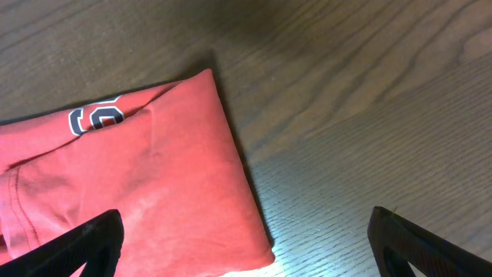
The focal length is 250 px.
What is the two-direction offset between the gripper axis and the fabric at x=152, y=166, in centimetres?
left: 7.3; down: 3.2

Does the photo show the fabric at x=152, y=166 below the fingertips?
No.

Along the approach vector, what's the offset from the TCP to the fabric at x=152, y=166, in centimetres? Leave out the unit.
9.8

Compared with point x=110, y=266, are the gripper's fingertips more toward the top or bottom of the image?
Top.

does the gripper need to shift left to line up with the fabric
Yes.

